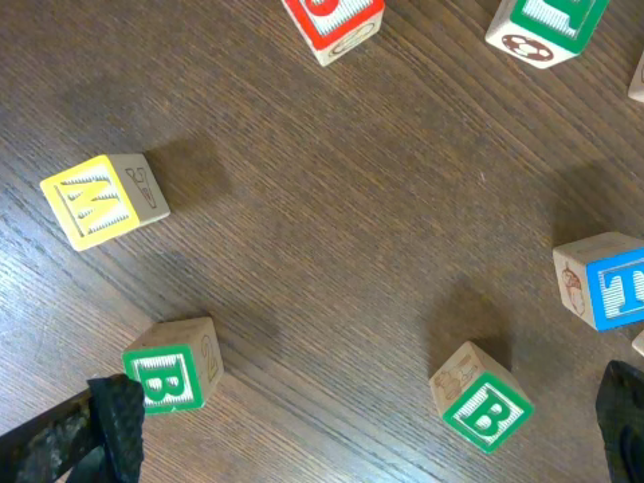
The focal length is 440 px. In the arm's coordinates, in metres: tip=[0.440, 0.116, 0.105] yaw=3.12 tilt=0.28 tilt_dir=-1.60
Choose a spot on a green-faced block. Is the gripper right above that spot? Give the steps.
Green-faced block: at (173, 361)
Where the gripper would land: (354, 271)
Offset right in the picture ≈ -0.075 m
Offset up in the picture ≈ -0.033 m
Picture right, in the arm's axes = (cos(yaw), sin(yaw)) = (cos(3.12), sin(3.12)) = (-1.000, 0.022)
Picture up, in the arm's axes = (-sin(yaw), cos(yaw)) = (-0.022, -1.000)
Move = offset right · picture right + offset up · picture up = -0.075 · (-1.000, 0.022) + (-0.033) · (-0.022, -1.000) = (0.076, 0.031) m
New position = tip + move = (0.440, 0.116) + (0.076, 0.031) = (0.516, 0.147) m
Distance to move = √(0.076² + 0.031²) = 0.082 m
Lined up (within 0.02 m)? 0.082 ≥ 0.02, so no
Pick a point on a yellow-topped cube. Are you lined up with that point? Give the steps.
Yellow-topped cube: at (105, 196)
Where the gripper would land: (354, 271)
Offset right in the picture ≈ -0.097 m
Offset up in the picture ≈ 0.036 m
Picture right, in the arm's axes = (cos(yaw), sin(yaw)) = (cos(3.12), sin(3.12)) = (-1.000, 0.022)
Picture up, in the arm's axes = (-sin(yaw), cos(yaw)) = (-0.022, -1.000)
Move = offset right · picture right + offset up · picture up = -0.097 · (-1.000, 0.022) + 0.036 · (-0.022, -1.000) = (0.096, -0.038) m
New position = tip + move = (0.440, 0.116) + (0.096, -0.038) = (0.536, 0.078) m
Distance to move = √(0.096² + (-0.038)²) = 0.103 m
Lined up (within 0.02 m)? 0.103 ≥ 0.02, so no
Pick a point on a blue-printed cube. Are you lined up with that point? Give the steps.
Blue-printed cube: at (608, 266)
Where the gripper would land: (354, 271)
Offset right in the picture ≈ 0.103 m
Offset up in the picture ≈ 0.011 m
Picture right, in the arm's axes = (cos(yaw), sin(yaw)) = (cos(3.12), sin(3.12)) = (-1.000, 0.022)
Picture up, in the arm's axes = (-sin(yaw), cos(yaw)) = (-0.022, -1.000)
Move = offset right · picture right + offset up · picture up = 0.103 · (-1.000, 0.022) + 0.011 · (-0.022, -1.000) = (-0.103, -0.009) m
New position = tip + move = (0.440, 0.116) + (-0.103, -0.009) = (0.337, 0.107) m
Distance to move = √((-0.103)² + (-0.009)²) = 0.103 m
Lined up (within 0.02 m)? 0.103 ≥ 0.02, so no
